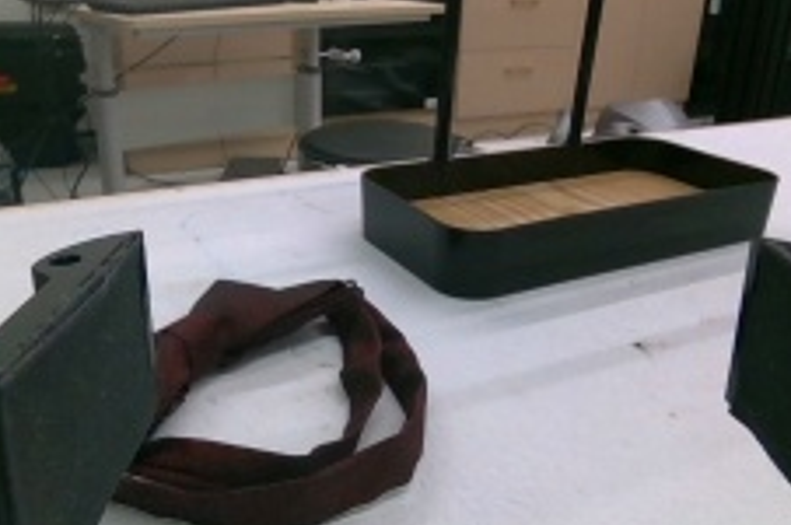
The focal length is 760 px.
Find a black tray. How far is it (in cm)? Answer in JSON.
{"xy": [565, 246], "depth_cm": 32.0}
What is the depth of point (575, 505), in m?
0.198
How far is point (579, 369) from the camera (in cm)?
26.3
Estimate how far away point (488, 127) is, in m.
3.090
